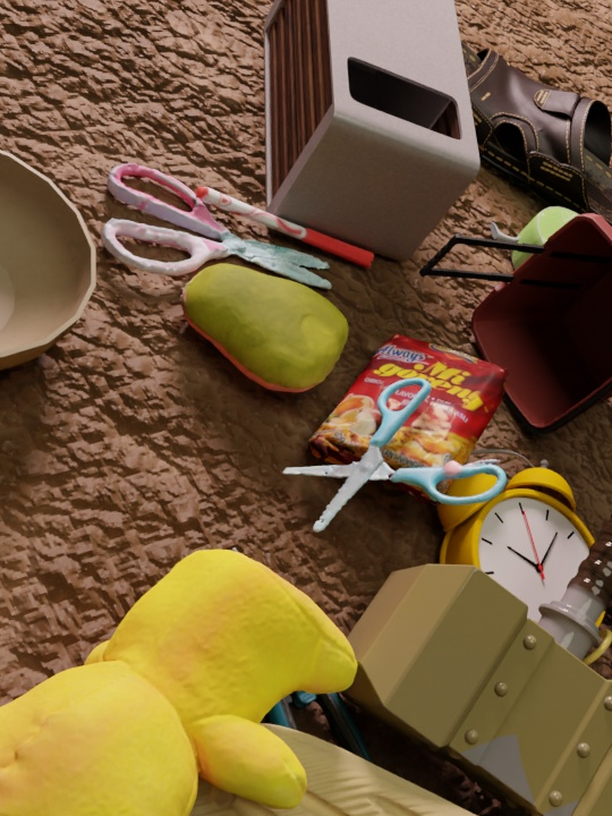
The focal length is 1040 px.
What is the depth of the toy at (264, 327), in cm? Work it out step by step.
Edge pixels: (188, 281), (335, 365)
True size parallel to the image plane ≈ 11.0 cm
Size in the image = √((335 - 188)² + (365 - 281)²) = 169 px
Depth = focal length × true size / size in the image = 1040 × 11.0 / 169 = 67.7 cm
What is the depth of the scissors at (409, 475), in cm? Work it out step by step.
Edge pixels: (284, 469), (507, 482)
True size parallel to the image plane ≈ 13.5 cm
Size in the image = √((507 - 284)² + (482 - 469)²) = 223 px
Depth = focal length × true size / size in the image = 1040 × 13.5 / 223 = 63.0 cm
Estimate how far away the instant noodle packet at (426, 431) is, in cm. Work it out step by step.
Edge pixels: (308, 451), (504, 371)
True size parallel to the image plane ≈ 14.1 cm
Size in the image = √((504 - 308)² + (451 - 371)²) = 212 px
Depth = focal length × true size / size in the image = 1040 × 14.1 / 212 = 69.2 cm
